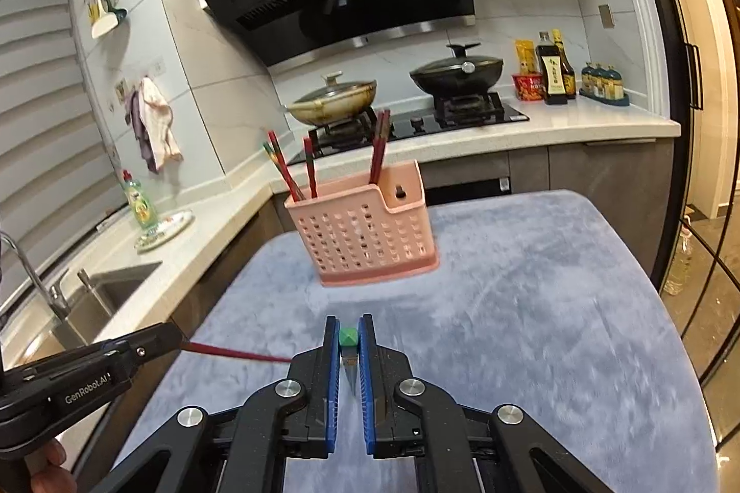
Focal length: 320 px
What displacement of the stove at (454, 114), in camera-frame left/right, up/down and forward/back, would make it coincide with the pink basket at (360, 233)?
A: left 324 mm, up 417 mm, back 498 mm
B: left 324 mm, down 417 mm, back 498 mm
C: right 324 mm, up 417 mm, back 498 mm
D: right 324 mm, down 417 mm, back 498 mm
B
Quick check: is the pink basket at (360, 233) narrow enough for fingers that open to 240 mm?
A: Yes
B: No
A
